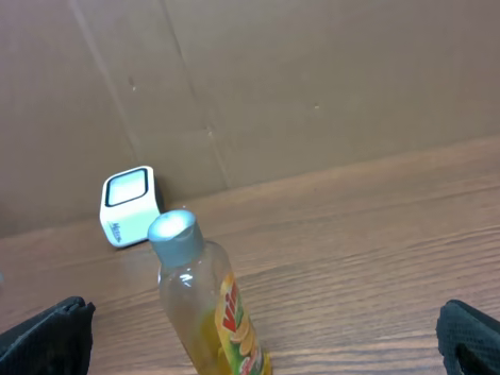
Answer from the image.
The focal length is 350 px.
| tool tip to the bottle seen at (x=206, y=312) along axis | 97 mm |
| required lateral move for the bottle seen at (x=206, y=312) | Left |
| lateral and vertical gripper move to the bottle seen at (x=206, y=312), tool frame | 44 mm to the left, then 93 mm down |
